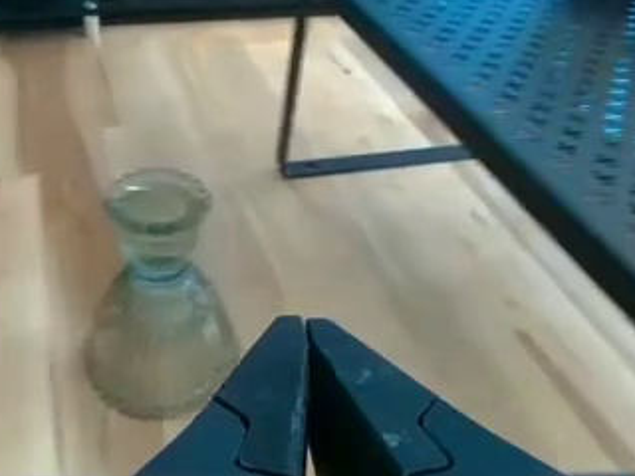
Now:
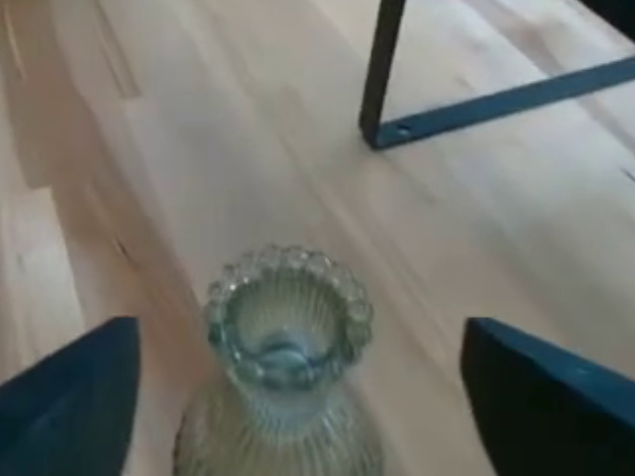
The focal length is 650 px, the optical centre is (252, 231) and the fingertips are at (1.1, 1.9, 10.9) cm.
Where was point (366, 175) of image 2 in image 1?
[275, 193]
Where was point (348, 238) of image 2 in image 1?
[250, 229]
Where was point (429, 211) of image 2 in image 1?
[316, 220]
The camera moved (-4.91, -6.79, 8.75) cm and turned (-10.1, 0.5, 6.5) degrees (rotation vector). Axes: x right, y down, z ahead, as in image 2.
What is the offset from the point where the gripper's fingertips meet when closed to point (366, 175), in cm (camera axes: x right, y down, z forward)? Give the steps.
Same point in image 1: (275, 193)
Lens distortion: small
With the camera's turn undone = (275, 193) rotated by (10.1, -0.5, -6.5) degrees = (259, 74)
Parallax in x = 259 - 366 = -107 px
Pixels from centre = 259 - 252 = 7 px
Depth = (focal length · move right - pixels from centre · move ahead) / parallax = (650 · (-4.91) - 7 · 8.75) / (-107) = (-3191.5 - 61.25) / (-107) = -3252.75 / (-107) = 30.4 cm
Right of the camera = (x - centre x) · depth / focal length = (366 - 252) · 30.4 / 650 = 5.3 cm
Down from the camera = (y - centre y) · depth / focal length = (175 - 231) · 30.4 / 650 = -2.6 cm
From the fingertips = (right, down, depth) - fingertips = (5.3, -2.6, 30.4) - (1.1, 1.9, 10.9) = (4.2, -4.5, 19.5) cm
If I closed now, would that point be between the fingertips? no
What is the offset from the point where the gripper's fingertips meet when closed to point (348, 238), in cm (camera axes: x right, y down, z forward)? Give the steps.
Same point in image 1: (250, 229)
Lens distortion: small
With the camera's turn undone = (250, 229) rotated by (10.1, -0.5, -6.5) degrees = (237, 114)
Parallax in y = 114 - 238 = -124 px
Pixels from centre = 114 - 231 = -117 px
Depth = (focal length · move down - pixels from centre · move ahead) / parallax = (650 · (-6.79) - (-117) · 8.75) / (-124) = (-4413.5 - (-1023.75)) / (-124) = -3389.75 / (-124) = 27.3 cm
Right of the camera = (x - centre x) · depth / focal length = (348 - 252) · 27.3 / 650 = 4.0 cm
Down from the camera = (y - centre y) · depth / focal length = (238 - 231) · 27.3 / 650 = 0.3 cm
From the fingertips = (right, down, depth) - fingertips = (4.0, 0.3, 27.3) - (1.1, 1.9, 10.9) = (2.9, -1.6, 16.4) cm
If I closed now, would that point be between the fingertips? no
